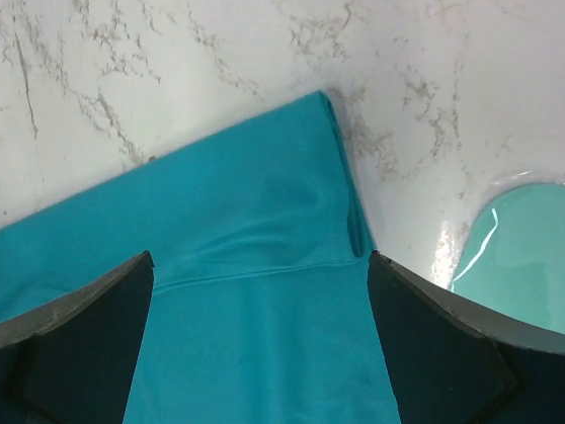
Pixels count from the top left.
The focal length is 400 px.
The depth of pixel x=100, y=326 is 0.10 meters.
Relative to the camera, pixel x=91, y=101 sits at a depth of 0.30 meters.
The estimated depth of pixel x=137, y=396 from the camera is 0.32 meters.
Pixel x=180, y=140 appears at a camera distance of 0.28 meters.
For pixel x=188, y=331 versus pixel x=464, y=214, the deeper object is pixel x=188, y=331.
From pixel x=180, y=140 to pixel x=188, y=331 it is 0.14 meters.
The range from the camera to pixel x=302, y=300 is 0.27 meters.
In the real scene, pixel x=100, y=326 and pixel x=302, y=300 are separated by 0.18 meters, point to point.
